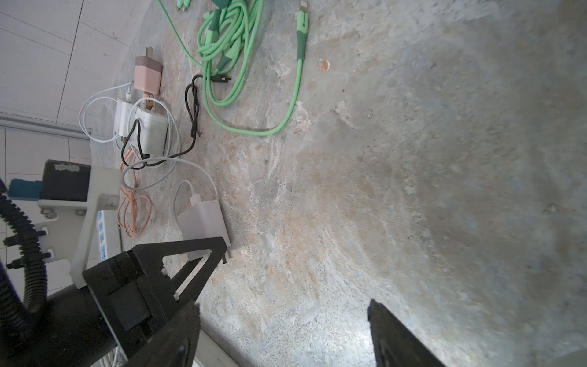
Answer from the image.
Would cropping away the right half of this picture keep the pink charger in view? yes
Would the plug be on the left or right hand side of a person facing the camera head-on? right
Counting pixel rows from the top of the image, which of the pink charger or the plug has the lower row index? the pink charger
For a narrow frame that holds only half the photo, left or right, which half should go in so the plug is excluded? right
